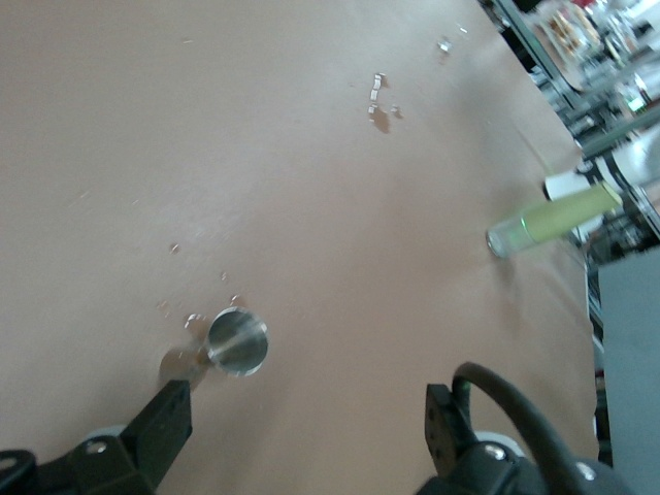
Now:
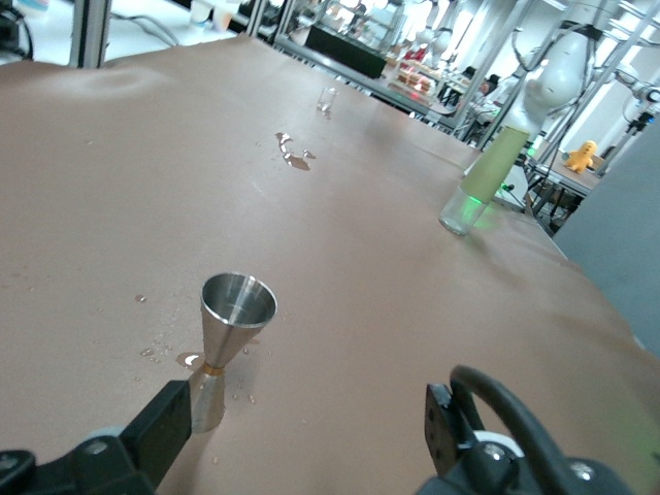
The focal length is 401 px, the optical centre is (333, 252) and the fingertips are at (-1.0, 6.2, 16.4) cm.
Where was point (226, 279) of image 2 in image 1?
[234, 316]
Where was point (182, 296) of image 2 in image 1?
[208, 255]
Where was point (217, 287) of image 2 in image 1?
[224, 320]
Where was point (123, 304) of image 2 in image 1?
[158, 249]
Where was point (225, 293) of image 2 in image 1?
[228, 325]
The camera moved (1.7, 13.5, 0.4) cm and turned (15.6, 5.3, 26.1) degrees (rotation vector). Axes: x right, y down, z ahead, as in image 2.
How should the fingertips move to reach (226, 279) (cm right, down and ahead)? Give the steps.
In image 1: (234, 316)
Lens distortion: small
Corrected for the turn = (234, 316) rotated by (-15.6, -5.3, -26.1) degrees = (253, 488)
Shift in y = 488 - 279 = 209 px
Pixels from centre = 488 - 252 = 236 px
Depth = (focal length * move down - pixels from centre * move ahead) / shift = (401 * 13.5 - 236 * 0.4) / 209 = (5413.5 - 94.4) / 209 = 5319.1 / 209 = 25.5 cm
Right of the camera = (x - centre x) * depth / focal length = (226 - 333) * 25.5 / 401 = -6.8 cm
Down from the camera = (y - centre y) * depth / focal length = (279 - 252) * 25.5 / 401 = 1.7 cm
From the fingertips = (right, down, depth) - fingertips = (-6.8, 1.7, 25.5) - (-1.0, 6.2, 16.4) = (-5.8, -4.5, 9.1) cm
Between the fingers? no
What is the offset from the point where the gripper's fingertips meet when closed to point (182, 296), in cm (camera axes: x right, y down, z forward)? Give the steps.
In image 1: (208, 255)
Lens distortion: small
Corrected for the turn = (208, 255) rotated by (-15.6, -5.3, -26.1) degrees = (200, 436)
Shift in y = 436 - 296 = 140 px
Pixels from centre = 436 - 252 = 184 px
Depth = (focal length * move down - pixels from centre * move ahead) / shift = (401 * 13.5 - 184 * 0.4) / 140 = (5413.5 - 73.6) / 140 = 5339.9 / 140 = 38.1 cm
Right of the camera = (x - centre x) * depth / focal length = (182 - 333) * 38.1 / 401 = -14.3 cm
Down from the camera = (y - centre y) * depth / focal length = (296 - 252) * 38.1 / 401 = 4.2 cm
From the fingertips = (right, down, depth) - fingertips = (-14.3, 4.2, 38.1) - (-1.0, 6.2, 16.4) = (-13.3, -2.0, 21.7) cm
Between the fingers? no
